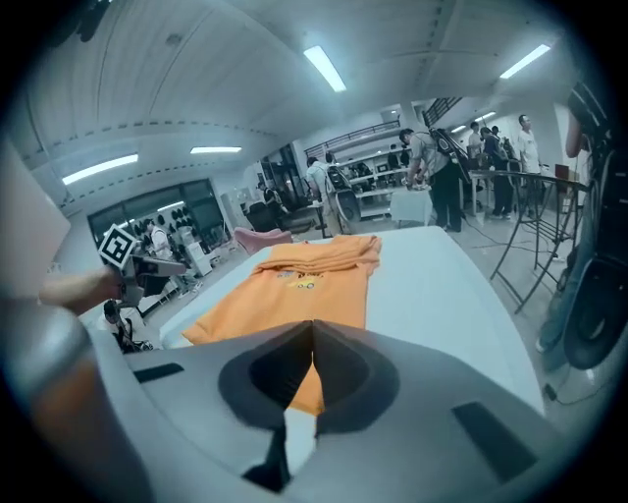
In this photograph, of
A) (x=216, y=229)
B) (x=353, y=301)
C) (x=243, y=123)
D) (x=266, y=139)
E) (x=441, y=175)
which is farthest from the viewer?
(x=216, y=229)

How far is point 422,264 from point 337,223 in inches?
71.75

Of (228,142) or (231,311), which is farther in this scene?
(228,142)

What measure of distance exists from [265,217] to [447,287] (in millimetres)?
2877

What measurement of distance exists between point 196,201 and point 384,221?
5073 mm

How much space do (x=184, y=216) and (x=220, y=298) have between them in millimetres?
4521

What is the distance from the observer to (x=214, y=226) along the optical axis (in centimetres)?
408.5

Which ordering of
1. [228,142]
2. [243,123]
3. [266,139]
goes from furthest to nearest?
[266,139] → [228,142] → [243,123]

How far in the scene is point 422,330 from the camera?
0.160 metres

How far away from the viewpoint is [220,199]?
404.1cm

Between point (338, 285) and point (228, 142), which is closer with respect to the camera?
point (338, 285)

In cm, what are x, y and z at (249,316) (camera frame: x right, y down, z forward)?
(-13.2, 14.1, 28.1)

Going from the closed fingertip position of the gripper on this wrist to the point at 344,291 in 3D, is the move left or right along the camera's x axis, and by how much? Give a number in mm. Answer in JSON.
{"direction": "right", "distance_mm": 68}

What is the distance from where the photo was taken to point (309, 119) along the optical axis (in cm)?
296.0

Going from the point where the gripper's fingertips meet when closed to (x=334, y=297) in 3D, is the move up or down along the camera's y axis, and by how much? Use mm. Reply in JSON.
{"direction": "down", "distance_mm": 37}

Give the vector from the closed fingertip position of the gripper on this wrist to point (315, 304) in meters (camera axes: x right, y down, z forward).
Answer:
(0.012, 0.050, 0.162)

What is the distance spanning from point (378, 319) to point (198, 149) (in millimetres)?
3452

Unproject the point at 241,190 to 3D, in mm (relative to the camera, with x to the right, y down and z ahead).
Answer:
(-2236, -1868, 4233)

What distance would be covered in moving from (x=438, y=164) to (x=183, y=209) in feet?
18.159

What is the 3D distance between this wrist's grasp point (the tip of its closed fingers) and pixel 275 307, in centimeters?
21.6

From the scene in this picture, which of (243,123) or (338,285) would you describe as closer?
(338,285)

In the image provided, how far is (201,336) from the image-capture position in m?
0.238

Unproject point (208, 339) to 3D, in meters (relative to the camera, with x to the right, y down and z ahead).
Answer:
(-0.213, 0.185, 0.238)

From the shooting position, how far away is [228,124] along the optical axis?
212.7 centimetres

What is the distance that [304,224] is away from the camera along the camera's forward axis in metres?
4.311

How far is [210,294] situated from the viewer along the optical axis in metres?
0.455

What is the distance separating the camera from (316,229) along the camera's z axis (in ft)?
13.114
